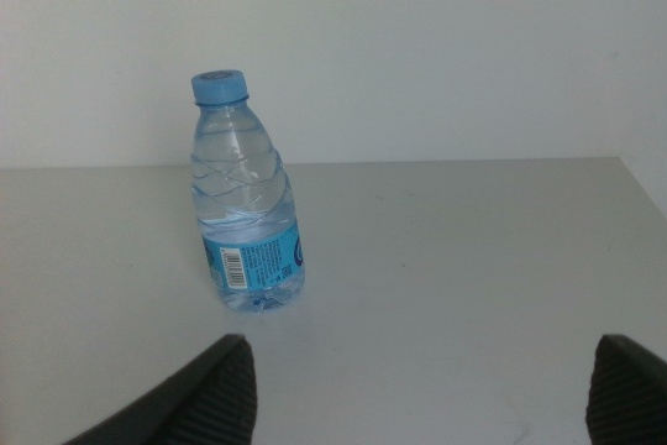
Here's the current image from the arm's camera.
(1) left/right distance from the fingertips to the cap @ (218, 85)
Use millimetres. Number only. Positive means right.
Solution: -112
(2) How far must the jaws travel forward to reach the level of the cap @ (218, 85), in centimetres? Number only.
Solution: 23.9
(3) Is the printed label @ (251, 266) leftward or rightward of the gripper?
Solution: left
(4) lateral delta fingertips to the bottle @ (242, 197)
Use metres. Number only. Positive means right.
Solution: -0.105
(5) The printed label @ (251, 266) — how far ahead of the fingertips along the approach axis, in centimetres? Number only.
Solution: 24.9
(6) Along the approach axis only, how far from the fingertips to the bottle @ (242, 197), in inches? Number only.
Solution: 9.6
